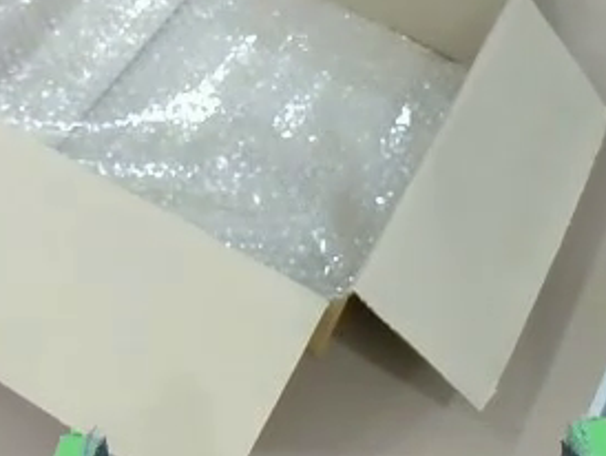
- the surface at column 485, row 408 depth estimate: 19 in
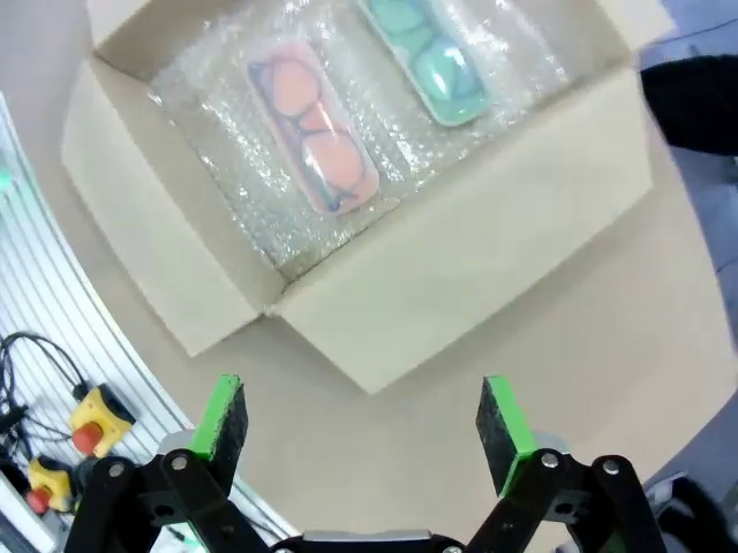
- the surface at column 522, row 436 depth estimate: 4 in
